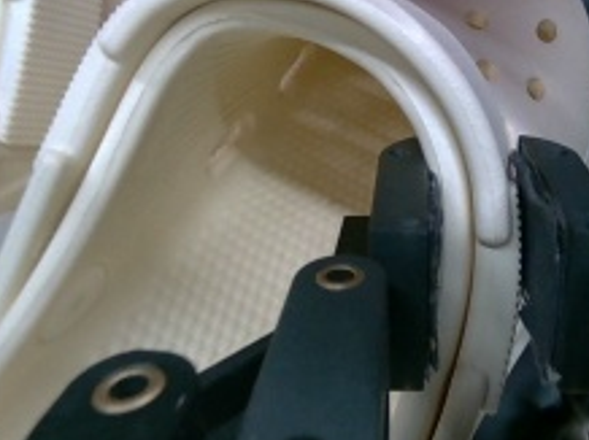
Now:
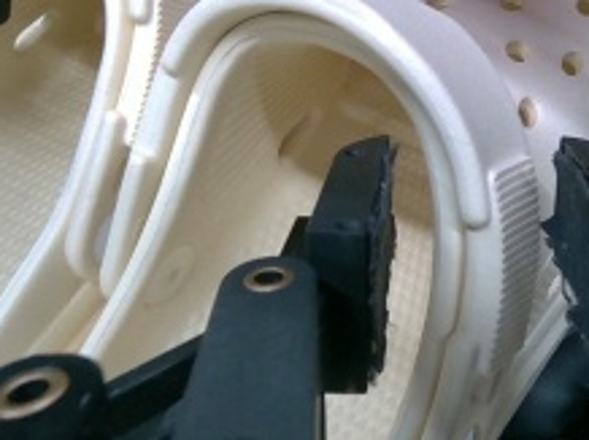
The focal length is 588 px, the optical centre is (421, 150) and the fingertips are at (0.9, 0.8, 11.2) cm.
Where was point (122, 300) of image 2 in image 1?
[14, 331]
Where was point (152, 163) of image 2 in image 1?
[71, 163]
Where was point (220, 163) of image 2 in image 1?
[151, 169]
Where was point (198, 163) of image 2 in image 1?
[129, 166]
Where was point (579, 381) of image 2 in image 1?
[526, 397]
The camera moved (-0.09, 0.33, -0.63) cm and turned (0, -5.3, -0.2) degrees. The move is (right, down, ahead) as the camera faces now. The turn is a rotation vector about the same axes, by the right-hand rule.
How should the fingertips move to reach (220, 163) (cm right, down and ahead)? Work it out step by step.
In image 1: (151, 169)
Lens distortion: small
With the camera's turn undone = (151, 169) rotated by (0, 5.3, 0.2) degrees = (214, 167)
Parallax in x = 214 − 220 = -6 px, too small to triangulate
Estimated depth ≈ 14.3 cm
Right of the camera = (x − centre x) × depth ÷ focal length = (220 − 421) × 14.3 ÷ 588 = -4.9 cm
Down from the camera = (y − centre y) × depth ÷ focal length = (163 − 150) × 14.3 ÷ 588 = 0.3 cm
From the fingertips = (right, down, depth) − fingertips = (-4.9, 0.3, 14.3) − (0.9, 0.8, 11.2) = (-5.8, -0.5, 3.1) cm
Between the fingers? no
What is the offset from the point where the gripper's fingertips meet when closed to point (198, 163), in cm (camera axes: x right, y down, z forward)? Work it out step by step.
In image 1: (129, 166)
Lens distortion: small
With the camera's turn undone = (129, 166) rotated by (0, 5.3, 0.2) degrees = (194, 164)
Parallax in x = 194 − 198 = -4 px, too small to triangulate
Estimated depth ≈ 13.4 cm
Right of the camera = (x − centre x) × depth ÷ focal length = (198 − 421) × 13.4 ÷ 588 = -5.1 cm
Down from the camera = (y − centre y) × depth ÷ focal length = (163 − 150) × 13.4 ÷ 588 = 0.3 cm
From the fingertips = (right, down, depth) − fingertips = (-5.1, 0.3, 13.4) − (0.9, 0.8, 11.2) = (-6.0, -0.5, 2.2) cm
Between the fingers? no
